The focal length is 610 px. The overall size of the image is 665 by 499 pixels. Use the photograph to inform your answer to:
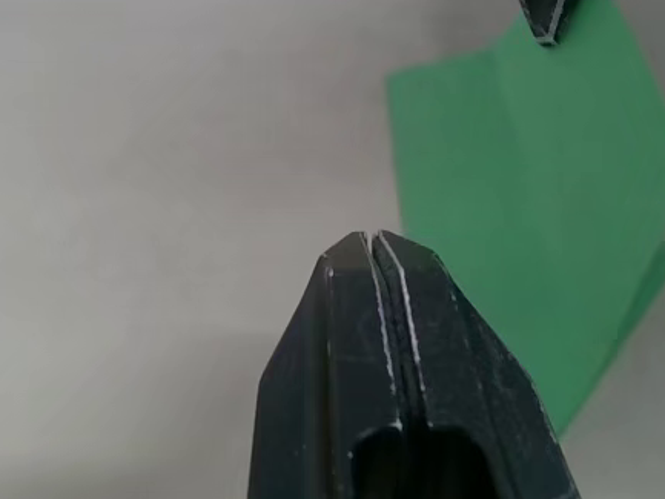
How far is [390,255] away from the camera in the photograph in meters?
0.081

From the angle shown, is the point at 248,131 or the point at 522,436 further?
the point at 248,131

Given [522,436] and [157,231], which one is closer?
[522,436]

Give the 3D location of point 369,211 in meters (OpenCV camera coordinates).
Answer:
(0.011, -0.011, 0.175)

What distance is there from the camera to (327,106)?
0.653 feet

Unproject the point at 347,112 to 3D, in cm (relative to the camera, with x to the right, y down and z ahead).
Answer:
(0.5, -4.5, 19.8)

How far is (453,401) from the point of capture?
0.062 m

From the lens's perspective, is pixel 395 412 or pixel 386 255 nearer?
pixel 395 412

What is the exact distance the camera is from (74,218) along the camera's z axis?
17.4 centimetres

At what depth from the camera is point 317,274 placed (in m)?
0.080

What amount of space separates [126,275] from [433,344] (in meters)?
0.117

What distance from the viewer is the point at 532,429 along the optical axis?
0.206 ft

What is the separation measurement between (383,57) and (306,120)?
41 millimetres

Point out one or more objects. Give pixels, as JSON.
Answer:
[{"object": "paper", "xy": [539, 200]}]

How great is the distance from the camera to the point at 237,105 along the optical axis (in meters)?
0.199

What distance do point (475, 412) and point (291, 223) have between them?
0.116 meters

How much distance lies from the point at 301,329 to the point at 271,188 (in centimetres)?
11.1

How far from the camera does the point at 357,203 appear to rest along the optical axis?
17.6 centimetres
